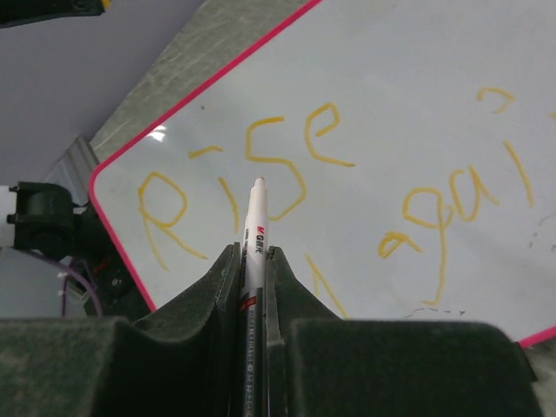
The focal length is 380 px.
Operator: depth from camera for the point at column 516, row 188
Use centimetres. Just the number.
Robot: 26.2
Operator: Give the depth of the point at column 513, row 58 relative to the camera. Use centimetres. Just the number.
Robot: 25.6
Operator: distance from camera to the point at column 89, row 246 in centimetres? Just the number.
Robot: 53.0
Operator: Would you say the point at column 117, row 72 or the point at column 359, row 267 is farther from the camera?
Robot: point at column 117, row 72
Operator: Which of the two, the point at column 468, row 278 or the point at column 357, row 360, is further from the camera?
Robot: point at column 468, row 278
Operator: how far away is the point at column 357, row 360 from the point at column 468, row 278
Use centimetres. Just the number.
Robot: 27.8
